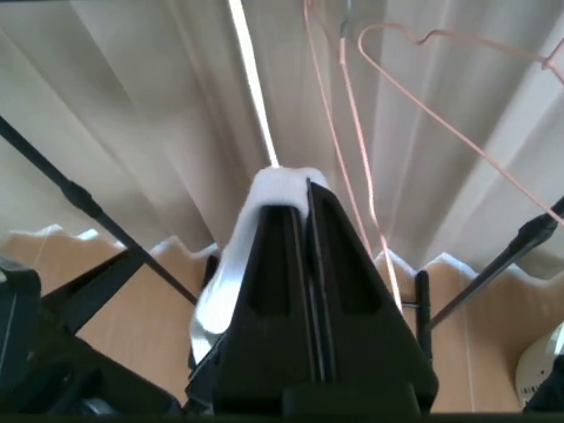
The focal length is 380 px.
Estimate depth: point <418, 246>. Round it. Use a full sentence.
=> Point <418, 246> is at a depth of 109 cm.
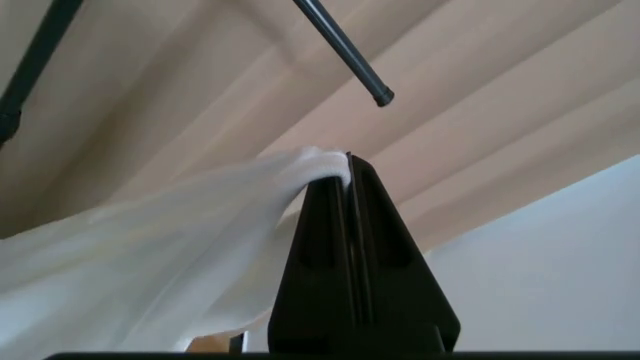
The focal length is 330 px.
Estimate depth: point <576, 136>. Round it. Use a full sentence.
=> Point <576, 136> is at a depth of 75 cm.
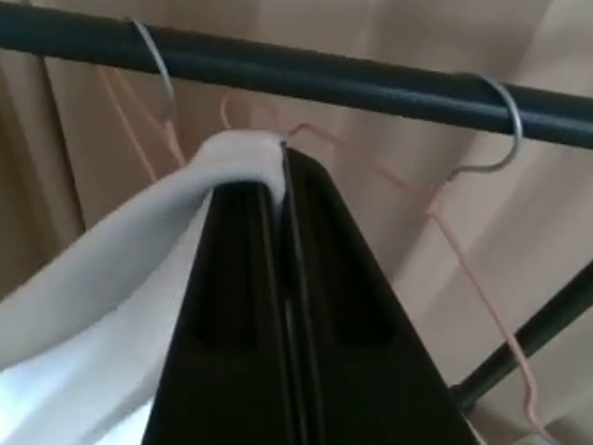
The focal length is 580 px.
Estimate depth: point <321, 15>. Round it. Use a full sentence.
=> Point <321, 15> is at a depth of 46 cm.
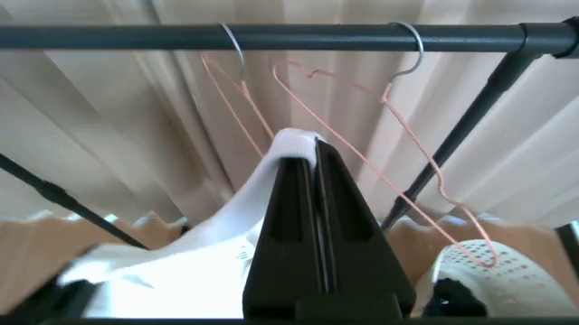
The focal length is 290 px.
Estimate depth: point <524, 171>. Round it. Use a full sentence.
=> Point <524, 171> is at a depth of 85 cm.
